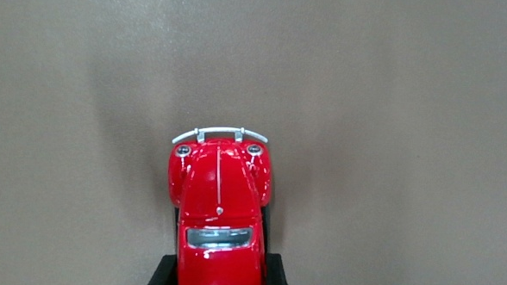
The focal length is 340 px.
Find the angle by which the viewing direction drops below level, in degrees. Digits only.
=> 82
